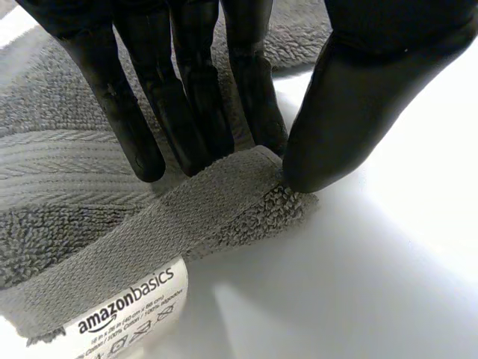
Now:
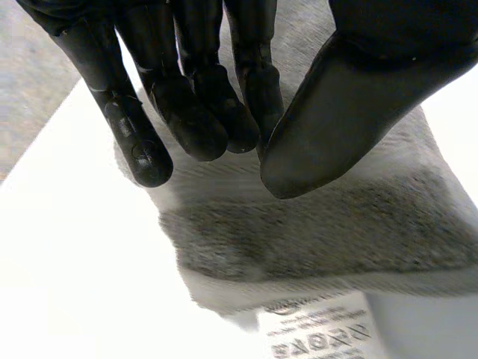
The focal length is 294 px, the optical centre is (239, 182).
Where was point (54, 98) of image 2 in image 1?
out of view
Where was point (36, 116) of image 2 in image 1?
out of view
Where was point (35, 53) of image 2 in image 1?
out of view
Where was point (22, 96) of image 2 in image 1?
out of view
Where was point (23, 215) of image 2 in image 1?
out of view
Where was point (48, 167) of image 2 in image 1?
out of view
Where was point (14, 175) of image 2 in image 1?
out of view
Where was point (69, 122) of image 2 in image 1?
out of view
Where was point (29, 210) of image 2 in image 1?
out of view
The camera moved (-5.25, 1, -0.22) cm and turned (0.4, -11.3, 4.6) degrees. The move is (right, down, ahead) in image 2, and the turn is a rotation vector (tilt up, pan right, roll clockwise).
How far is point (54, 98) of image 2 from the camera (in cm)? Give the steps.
In image 1: out of view, so can't triangulate
Depth by eye ≈ 66.0 cm
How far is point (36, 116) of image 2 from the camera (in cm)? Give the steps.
In image 1: out of view, so can't triangulate
Depth by eye ≈ 65.3 cm
